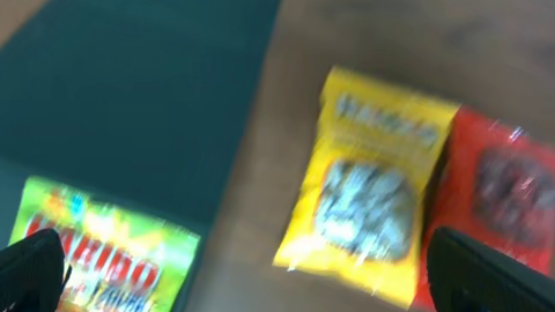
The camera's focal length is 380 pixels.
Q1. To keep clear of the red packet near <498, 199>, should the operator jog the gripper to the left or right, as seen in the camera image?
A1. left

Q2. To tow the red packet near <498, 199> closer to the centre of the photo, which side of it should the rope be tied to, left or right?
A2. left

